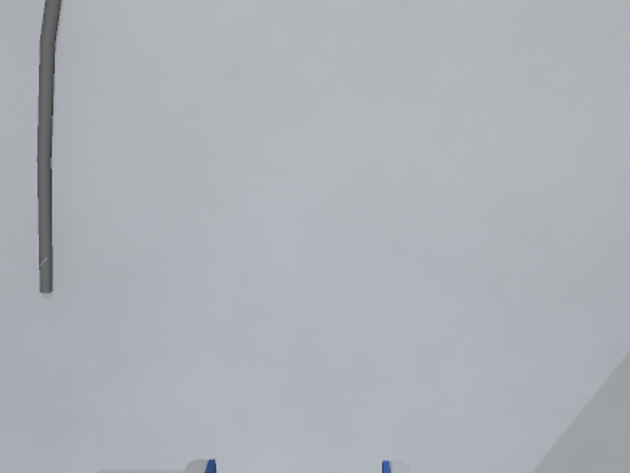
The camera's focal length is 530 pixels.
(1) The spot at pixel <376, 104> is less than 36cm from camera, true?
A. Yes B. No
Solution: A.
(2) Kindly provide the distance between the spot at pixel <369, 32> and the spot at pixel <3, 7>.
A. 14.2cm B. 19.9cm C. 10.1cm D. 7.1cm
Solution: C.
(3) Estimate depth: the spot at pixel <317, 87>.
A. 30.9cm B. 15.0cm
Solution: B.
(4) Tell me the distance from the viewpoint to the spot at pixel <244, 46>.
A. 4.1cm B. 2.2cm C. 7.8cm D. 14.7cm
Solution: D.
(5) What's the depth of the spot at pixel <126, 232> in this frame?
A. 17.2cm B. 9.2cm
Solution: A.
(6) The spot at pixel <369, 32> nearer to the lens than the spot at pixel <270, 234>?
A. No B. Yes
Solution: B.
